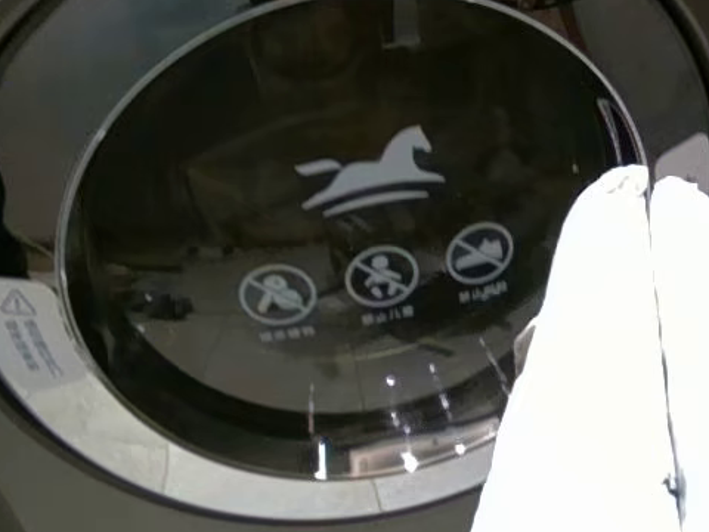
How far into the scene is point (39,438), counting from the camera (inches)? No need to be exact. Answer in a sentence.
Answer: The depth is 30 inches.
what depth is point (265,491) at
Measure in inches. No need to be exact. Answer in a sentence.
Answer: That's 32 inches.
So how far away from us is point (402,151) in this picture (inches)? No need to be exact. Tell me briefly.
Answer: Estimated at 26 inches.
Depth ordering question: point (562,64) in front of point (511,250) relative to the camera? (Y/N)
Answer: Y
